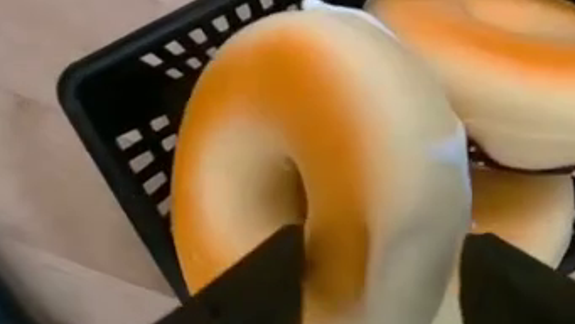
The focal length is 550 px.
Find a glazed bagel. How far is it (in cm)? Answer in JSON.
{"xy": [324, 132], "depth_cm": 9.7}
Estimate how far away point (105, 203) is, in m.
0.187
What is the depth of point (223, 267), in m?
0.116
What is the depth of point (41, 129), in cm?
18.1
